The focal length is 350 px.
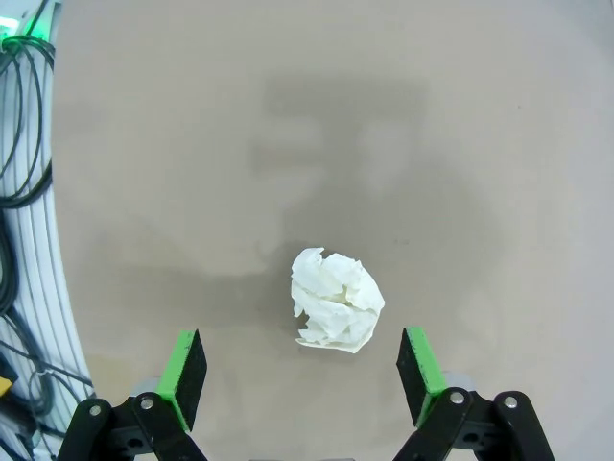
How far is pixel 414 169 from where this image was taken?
0.16 m

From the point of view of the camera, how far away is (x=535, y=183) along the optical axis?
0.16 meters

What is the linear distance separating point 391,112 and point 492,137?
0.06m

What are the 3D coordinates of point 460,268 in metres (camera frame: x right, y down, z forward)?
(0.082, 0.015, 0.173)

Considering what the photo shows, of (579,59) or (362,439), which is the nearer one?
(579,59)

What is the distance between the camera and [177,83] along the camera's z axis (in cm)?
16.1

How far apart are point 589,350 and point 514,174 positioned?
0.479 ft

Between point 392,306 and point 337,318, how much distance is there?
43 millimetres

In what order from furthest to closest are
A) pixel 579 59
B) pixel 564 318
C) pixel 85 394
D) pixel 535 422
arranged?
pixel 85 394 > pixel 564 318 > pixel 579 59 > pixel 535 422

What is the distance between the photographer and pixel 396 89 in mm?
156

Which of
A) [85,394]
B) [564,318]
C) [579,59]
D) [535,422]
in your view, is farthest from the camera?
[85,394]

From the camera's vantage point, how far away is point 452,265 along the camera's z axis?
17.3cm

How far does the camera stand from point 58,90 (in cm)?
16.4

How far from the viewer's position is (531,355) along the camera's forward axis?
18.2cm

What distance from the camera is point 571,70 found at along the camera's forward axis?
143 millimetres

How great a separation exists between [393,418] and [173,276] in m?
0.16

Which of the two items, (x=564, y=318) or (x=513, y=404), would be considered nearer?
(x=513, y=404)

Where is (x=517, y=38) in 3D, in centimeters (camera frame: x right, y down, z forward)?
(11.5, -11.0, 14.3)

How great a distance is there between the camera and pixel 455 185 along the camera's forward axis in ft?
0.54

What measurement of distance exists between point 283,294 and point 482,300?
11.1cm

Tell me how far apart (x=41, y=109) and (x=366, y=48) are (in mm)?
376

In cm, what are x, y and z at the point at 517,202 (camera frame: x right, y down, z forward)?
(11.3, -2.0, 16.3)
